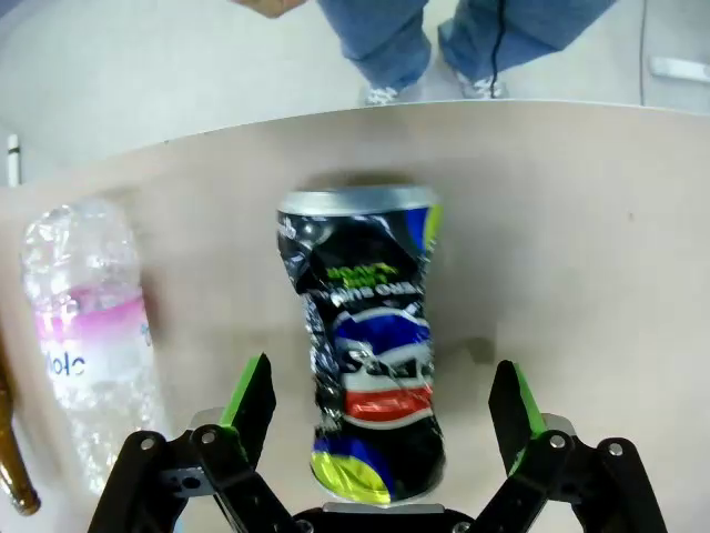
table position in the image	column 577, row 245
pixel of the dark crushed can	column 366, row 345
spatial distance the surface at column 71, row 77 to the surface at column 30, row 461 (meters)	1.256
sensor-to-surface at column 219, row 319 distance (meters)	0.166
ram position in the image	Not found
